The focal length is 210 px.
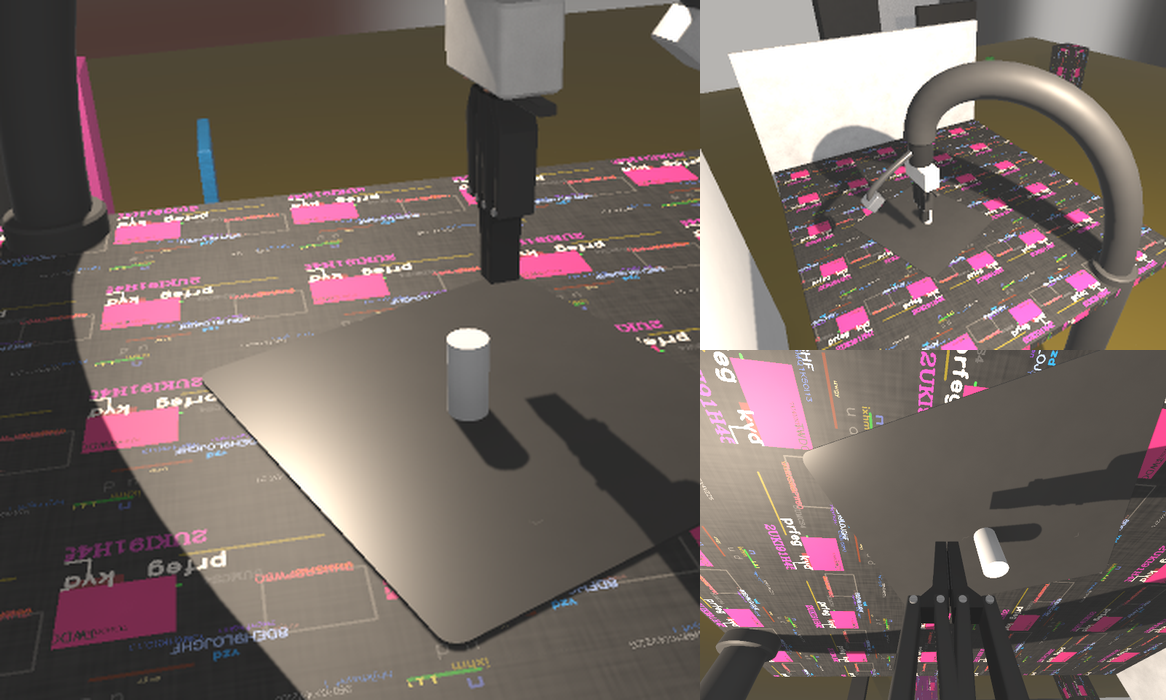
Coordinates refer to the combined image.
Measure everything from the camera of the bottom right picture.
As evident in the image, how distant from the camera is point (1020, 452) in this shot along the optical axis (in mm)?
176

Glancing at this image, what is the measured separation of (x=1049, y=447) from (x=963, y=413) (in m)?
0.08

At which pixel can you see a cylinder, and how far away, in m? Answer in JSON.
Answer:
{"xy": [991, 554], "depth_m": 0.196}

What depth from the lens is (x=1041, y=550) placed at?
0.25 m

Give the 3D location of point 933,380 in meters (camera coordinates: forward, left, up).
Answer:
(0.145, 0.000, 0.101)

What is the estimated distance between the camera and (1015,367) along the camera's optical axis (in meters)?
0.14

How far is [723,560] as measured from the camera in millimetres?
247

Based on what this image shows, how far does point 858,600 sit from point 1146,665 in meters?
0.71

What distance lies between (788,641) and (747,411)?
0.40 meters

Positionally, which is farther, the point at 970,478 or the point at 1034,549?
the point at 1034,549

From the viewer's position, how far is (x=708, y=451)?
169 mm

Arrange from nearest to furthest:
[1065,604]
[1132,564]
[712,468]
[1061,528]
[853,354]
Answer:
[853,354] → [712,468] → [1061,528] → [1132,564] → [1065,604]

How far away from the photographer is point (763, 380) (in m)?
0.14

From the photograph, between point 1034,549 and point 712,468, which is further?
point 1034,549

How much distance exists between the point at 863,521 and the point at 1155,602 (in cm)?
47.4

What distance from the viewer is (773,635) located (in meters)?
0.37

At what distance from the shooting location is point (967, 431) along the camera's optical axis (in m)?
0.16

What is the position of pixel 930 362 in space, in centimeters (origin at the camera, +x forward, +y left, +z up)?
(13.8, 0.2, 10.9)
